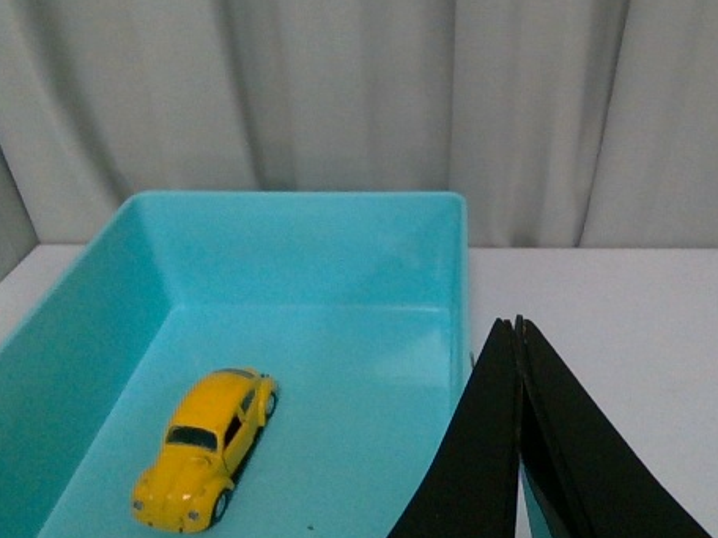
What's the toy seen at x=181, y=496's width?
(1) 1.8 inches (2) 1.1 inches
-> (1)
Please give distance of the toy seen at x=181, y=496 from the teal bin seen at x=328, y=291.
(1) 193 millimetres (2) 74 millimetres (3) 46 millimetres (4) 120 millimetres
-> (1)
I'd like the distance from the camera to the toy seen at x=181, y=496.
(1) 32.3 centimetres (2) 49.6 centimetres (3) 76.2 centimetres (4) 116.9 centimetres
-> (1)
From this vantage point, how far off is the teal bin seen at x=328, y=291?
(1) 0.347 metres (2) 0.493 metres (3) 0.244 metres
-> (2)
